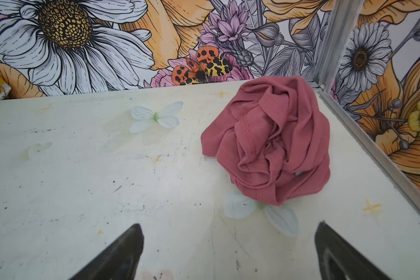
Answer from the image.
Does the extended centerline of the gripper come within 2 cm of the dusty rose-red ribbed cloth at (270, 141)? No
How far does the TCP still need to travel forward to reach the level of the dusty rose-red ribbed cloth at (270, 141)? Close to 116 mm.
